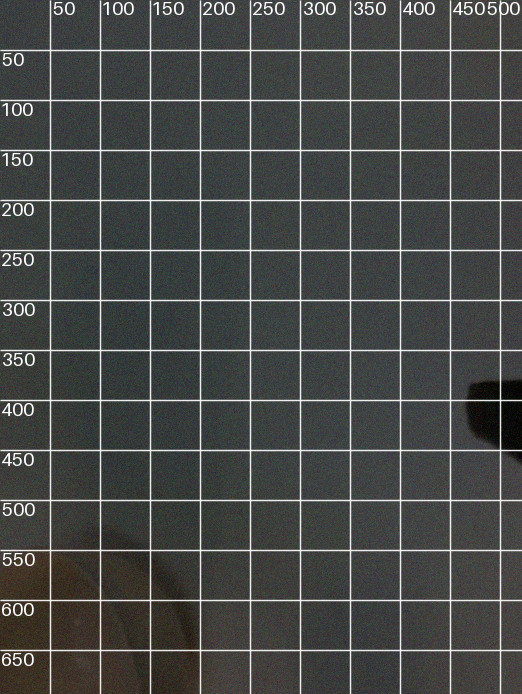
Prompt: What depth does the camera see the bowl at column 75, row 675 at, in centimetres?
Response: 59.8 cm

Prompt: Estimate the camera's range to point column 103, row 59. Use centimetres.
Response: 58.0 cm

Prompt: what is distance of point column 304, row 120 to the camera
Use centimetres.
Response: 48.3 cm

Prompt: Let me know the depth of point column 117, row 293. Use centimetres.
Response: 58.4 cm

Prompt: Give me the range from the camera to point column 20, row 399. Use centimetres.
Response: 65.3 cm

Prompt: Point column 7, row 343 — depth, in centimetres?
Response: 66.1 cm

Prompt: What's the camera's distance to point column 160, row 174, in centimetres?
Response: 55.4 cm

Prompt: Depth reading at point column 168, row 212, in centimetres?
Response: 55.1 cm

